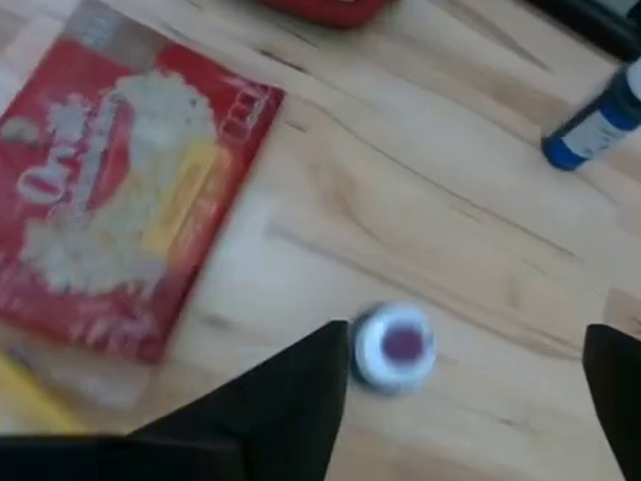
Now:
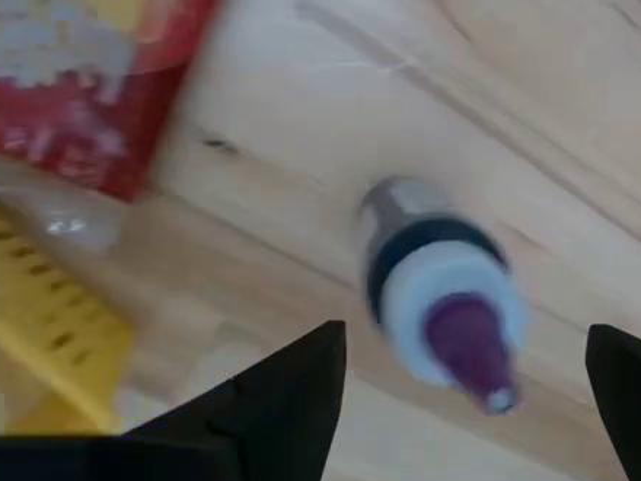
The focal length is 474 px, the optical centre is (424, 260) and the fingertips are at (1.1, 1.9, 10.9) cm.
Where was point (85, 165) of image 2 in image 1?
[125, 341]
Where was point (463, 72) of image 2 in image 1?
[377, 256]
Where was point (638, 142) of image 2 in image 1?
[494, 280]
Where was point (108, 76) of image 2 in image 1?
[147, 283]
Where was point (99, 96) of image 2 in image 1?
[140, 297]
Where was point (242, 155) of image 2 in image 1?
[231, 326]
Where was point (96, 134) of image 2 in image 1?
[135, 321]
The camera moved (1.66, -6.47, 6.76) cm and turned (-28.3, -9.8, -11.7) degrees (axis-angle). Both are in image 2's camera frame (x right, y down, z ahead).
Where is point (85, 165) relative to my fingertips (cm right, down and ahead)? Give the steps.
In image 1: (125, 341)
Lens distortion: small
Corrected for the turn = (125, 341) rotated by (28.3, 9.8, 11.7) degrees = (227, 50)
Shift in x = 227 − 85 = 142 px
Pixels from centre = 227 − 424 = -197 px
Depth = (focal length × move right − pixels from centre × move ahead) / shift = (474 × 1.66 − (-197) × 6.76) / 142 = (786.84 − (-1331.72)) / 142 = 2118.56 / 142 = 14.9 cm
Right of the camera = (x − centre x) × depth / focal length = (85 − 424) × 14.9 / 474 = -10.7 cm
Down from the camera = (y − centre y) × depth / focal length = (165 − 260) × 14.9 / 474 = -3.0 cm
From the fingertips = (right, down, depth) − fingertips = (-10.7, -3.0, 14.9) − (1.1, 1.9, 10.9) = (-11.8, -4.9, 4.0) cm
If I closed now, would that point be between the fingertips? no
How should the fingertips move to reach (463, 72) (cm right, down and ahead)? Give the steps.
In image 1: (377, 256)
Lens distortion: small
Corrected for the turn = (377, 256) rotated by (28.3, 9.8, 11.7) degrees = (487, -1)
Shift in y = -1 − 72 = -73 px
Pixels from centre = -1 − 260 = -261 px
Depth = (focal length × move down − pixels from centre × move ahead) / shift = (474 × (-6.47) − (-261) × 6.76) / (-73) = (-3066.78 − (-1764.36)) / (-73) = -1302.42 / (-73) = 17.8 cm
Right of the camera = (x − centre x) × depth / focal length = (463 − 424) × 17.8 / 474 = 1.5 cm
Down from the camera = (y − centre y) × depth / focal length = (72 − 260) × 17.8 / 474 = -7.1 cm
From the fingertips = (right, down, depth) − fingertips = (1.5, -7.1, 17.8) − (1.1, 1.9, 10.9) = (0.4, -9.0, 6.9) cm
If I closed now, would that point be between the fingertips? no
